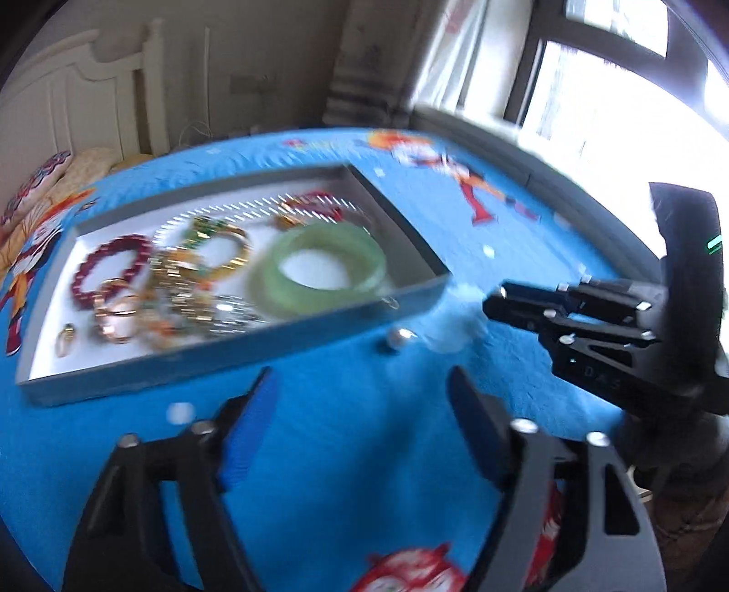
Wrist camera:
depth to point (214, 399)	12.1cm
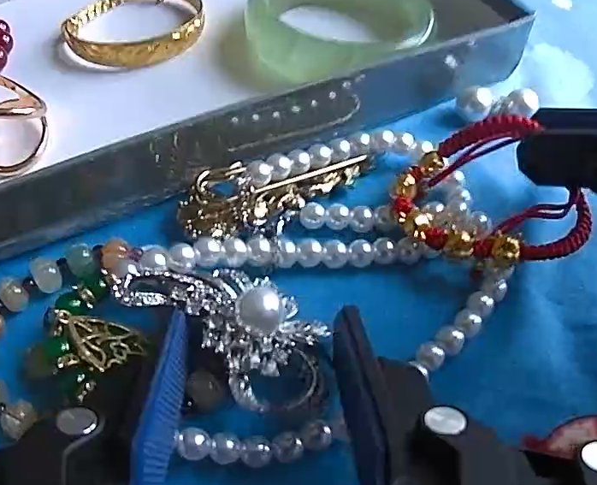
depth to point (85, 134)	16.8cm
